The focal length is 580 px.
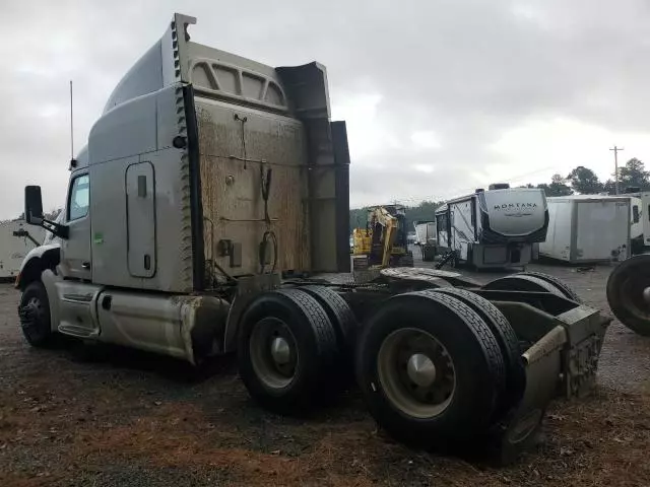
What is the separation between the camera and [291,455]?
167 inches

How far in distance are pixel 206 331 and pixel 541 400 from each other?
11.0 feet

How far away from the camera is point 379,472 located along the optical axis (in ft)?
12.6

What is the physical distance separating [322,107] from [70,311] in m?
4.25

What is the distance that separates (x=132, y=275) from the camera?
22.3 feet

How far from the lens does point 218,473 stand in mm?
3900

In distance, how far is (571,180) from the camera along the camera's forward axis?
70.6 metres

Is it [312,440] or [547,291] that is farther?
[547,291]

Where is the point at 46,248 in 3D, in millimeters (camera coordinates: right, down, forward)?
(-4050, 66, 8453)

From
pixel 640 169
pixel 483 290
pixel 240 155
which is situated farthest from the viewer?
pixel 640 169

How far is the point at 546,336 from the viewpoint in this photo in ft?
13.9

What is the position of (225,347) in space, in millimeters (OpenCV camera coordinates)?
(-994, 1045, 5840)

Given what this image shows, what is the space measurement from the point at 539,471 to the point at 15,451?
3851 mm

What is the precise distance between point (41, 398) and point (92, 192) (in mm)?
2616

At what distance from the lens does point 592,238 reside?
74.6ft

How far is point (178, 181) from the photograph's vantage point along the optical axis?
6.15m

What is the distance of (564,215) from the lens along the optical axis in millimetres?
23375

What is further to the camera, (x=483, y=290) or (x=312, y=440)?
(x=483, y=290)

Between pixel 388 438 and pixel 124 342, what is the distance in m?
3.76

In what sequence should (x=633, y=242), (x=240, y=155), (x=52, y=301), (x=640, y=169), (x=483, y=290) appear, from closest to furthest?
1. (x=483, y=290)
2. (x=240, y=155)
3. (x=52, y=301)
4. (x=633, y=242)
5. (x=640, y=169)

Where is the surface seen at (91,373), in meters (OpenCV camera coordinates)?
(-2.80, 1.57, 7.00)

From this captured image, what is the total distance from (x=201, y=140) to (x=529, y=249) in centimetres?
1709

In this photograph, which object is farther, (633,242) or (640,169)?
(640,169)
